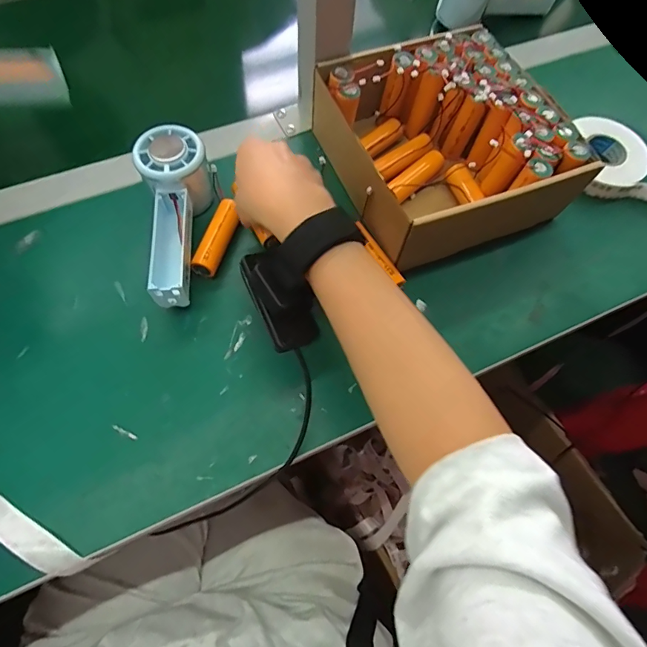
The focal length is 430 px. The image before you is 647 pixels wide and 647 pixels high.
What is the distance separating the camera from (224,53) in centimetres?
82.8

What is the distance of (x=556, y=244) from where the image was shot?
0.41 metres

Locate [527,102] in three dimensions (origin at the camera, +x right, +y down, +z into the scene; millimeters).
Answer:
(181, -196, 381)

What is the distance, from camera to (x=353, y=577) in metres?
0.46

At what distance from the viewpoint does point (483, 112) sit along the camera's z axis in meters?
0.39

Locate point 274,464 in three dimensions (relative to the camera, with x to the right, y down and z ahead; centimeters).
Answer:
(-3.6, 10.4, 31.4)

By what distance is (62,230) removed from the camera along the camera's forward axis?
0.39m

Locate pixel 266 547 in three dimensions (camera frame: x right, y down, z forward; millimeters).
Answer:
(-61, 239, 455)

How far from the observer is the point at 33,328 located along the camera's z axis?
13.84 inches

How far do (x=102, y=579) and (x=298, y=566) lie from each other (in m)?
0.19

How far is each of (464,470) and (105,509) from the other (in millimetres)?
245

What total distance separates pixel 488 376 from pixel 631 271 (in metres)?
0.46

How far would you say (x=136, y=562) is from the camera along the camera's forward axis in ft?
1.33

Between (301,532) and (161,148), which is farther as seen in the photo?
(301,532)

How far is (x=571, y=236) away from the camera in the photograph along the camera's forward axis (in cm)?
41.4

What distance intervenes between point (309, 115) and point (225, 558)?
47.1cm

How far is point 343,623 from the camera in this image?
40.6 centimetres

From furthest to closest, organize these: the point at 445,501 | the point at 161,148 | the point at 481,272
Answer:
the point at 481,272
the point at 161,148
the point at 445,501

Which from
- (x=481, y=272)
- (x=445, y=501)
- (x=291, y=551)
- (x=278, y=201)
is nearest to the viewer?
(x=445, y=501)

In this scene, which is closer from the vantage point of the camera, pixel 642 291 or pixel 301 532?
pixel 642 291

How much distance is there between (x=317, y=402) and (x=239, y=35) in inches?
28.67

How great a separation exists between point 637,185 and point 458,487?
1.293ft

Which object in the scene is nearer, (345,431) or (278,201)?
(278,201)
